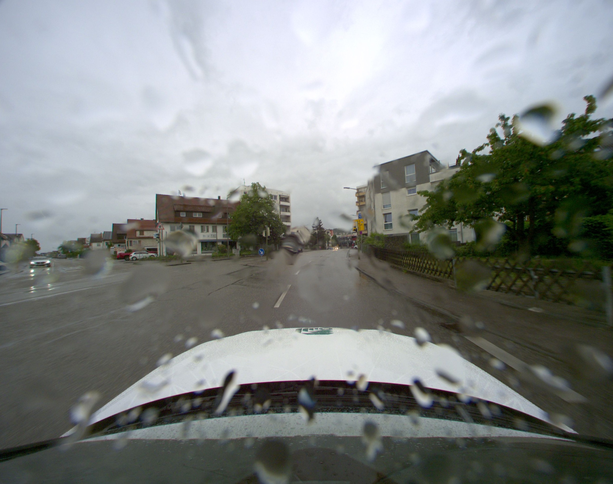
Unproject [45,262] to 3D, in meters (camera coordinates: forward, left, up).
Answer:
(31.68, 36.60, -3.01)

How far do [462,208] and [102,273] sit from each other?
78.3 ft

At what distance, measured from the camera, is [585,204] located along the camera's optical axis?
8.43 m

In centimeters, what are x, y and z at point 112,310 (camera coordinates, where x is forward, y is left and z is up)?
(565, 488, -170)

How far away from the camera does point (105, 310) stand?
573 cm

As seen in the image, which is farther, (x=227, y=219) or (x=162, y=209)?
(x=227, y=219)

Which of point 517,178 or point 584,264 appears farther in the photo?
point 517,178

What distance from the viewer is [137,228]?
2329 inches

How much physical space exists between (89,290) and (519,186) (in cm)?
1719

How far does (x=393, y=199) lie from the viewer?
30568 millimetres

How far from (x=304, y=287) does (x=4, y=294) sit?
1230 cm

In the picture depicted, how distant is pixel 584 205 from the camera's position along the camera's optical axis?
8.61m

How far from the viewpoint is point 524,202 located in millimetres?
9244

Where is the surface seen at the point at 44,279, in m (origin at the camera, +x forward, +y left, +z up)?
(14.75, 17.11, -2.46)

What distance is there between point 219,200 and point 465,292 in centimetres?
5454

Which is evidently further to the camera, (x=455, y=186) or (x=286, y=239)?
(x=286, y=239)

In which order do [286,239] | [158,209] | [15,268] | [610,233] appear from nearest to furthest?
1. [610,233]
2. [15,268]
3. [158,209]
4. [286,239]

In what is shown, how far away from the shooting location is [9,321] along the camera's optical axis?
506 centimetres

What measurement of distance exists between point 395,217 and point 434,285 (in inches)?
980

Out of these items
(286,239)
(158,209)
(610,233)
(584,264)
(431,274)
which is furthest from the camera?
(286,239)

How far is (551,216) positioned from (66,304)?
18096mm

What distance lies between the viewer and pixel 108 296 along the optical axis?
296 inches

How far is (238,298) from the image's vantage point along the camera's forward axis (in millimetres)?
6571
